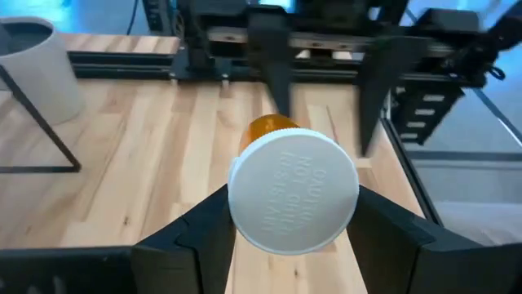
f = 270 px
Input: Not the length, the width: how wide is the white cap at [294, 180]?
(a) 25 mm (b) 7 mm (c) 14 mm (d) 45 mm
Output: (d) 45 mm
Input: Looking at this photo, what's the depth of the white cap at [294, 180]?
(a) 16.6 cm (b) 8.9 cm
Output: (b) 8.9 cm
